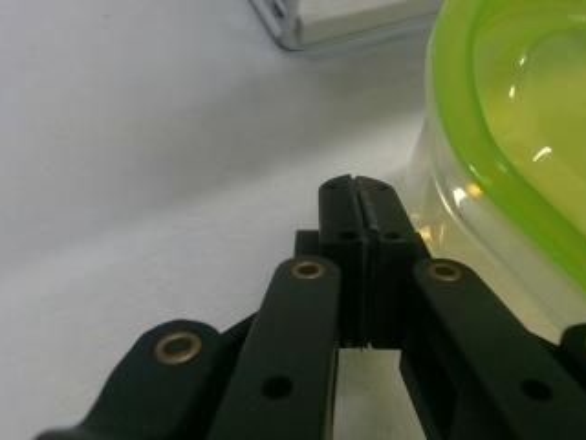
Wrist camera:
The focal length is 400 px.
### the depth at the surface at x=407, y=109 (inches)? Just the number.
5.7

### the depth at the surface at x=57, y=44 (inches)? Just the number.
5.6

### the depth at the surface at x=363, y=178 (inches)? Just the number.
4.4

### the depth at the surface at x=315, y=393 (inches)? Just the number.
2.0

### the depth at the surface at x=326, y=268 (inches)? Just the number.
3.1

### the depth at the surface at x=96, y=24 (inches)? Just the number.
5.9

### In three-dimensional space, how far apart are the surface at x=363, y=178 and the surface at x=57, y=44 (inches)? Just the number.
4.6

